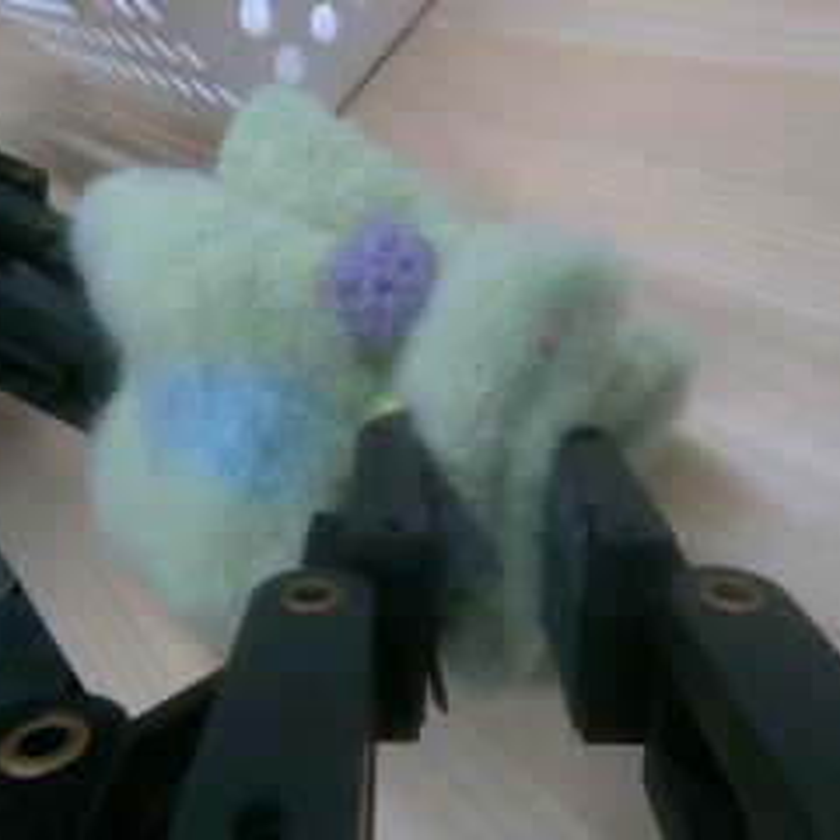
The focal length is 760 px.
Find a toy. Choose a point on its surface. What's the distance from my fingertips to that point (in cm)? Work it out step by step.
Where the fingertips would meet: pixel (464, 464), depth ~ 11.2 cm
Toy: pixel (243, 295), depth ~ 9.6 cm
Ahead = object depth - fingertip depth = 9.6 - 11.2 = -1.6 cm
Right of the fingertips ~ -2.9 cm
Down from the fingertips ~ -2.2 cm
Total distance = sqrt(ahead**2 + right**2 + down**2) = sqrt((-1.6)**2 + (-2.9)**2 + (-2.2)**2) = 4.0 cm
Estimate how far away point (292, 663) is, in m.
0.059
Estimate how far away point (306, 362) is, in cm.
9.6
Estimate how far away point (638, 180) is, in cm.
15.8
